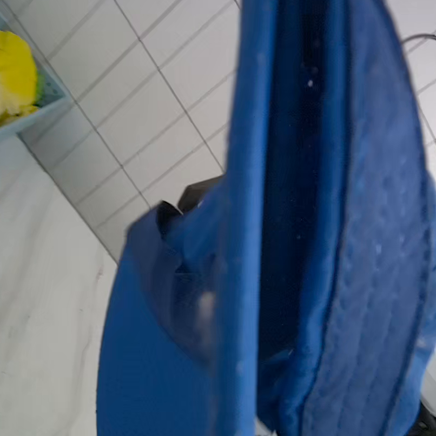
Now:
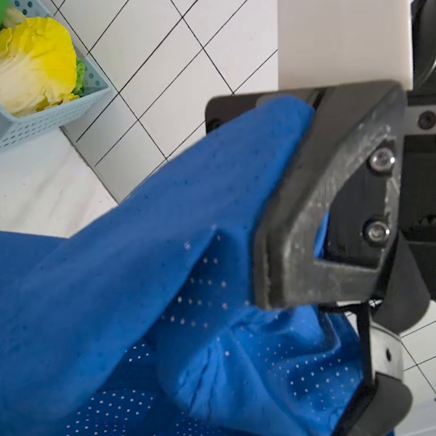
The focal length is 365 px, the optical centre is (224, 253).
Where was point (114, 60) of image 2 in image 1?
[72, 72]
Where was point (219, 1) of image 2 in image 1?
[174, 29]
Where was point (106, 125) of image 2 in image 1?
[63, 132]
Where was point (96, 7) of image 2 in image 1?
[54, 19]
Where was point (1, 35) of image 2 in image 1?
out of view
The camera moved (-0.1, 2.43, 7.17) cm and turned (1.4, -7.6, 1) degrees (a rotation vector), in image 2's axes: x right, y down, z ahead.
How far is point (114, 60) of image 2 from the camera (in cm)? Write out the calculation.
Match in image 1: (72, 72)
Lens distortion: small, but non-square pixels can throw off triangulation
Estimated depth ~ 64.1 cm
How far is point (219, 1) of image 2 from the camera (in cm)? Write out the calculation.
Match in image 1: (174, 29)
Lens distortion: small, but non-square pixels can throw off triangulation
Estimated depth ~ 57.1 cm
